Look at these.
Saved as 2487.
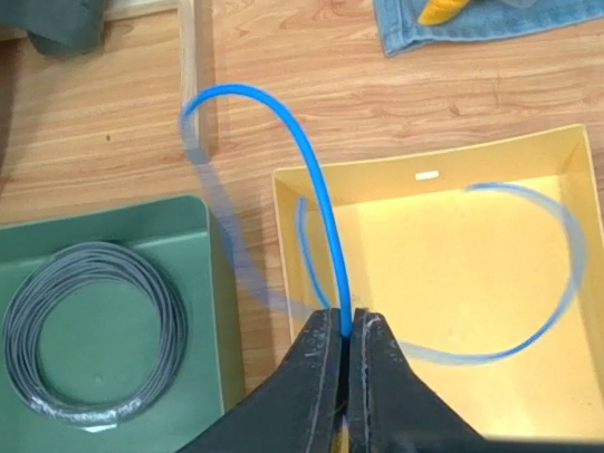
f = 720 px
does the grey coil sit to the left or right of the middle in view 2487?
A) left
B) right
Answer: A
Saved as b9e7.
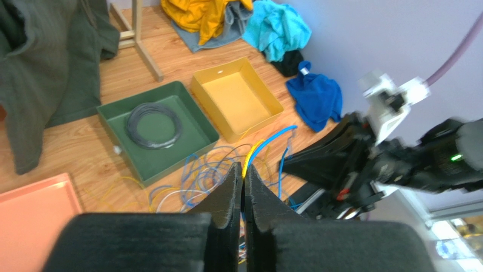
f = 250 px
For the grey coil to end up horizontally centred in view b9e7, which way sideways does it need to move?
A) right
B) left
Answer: A
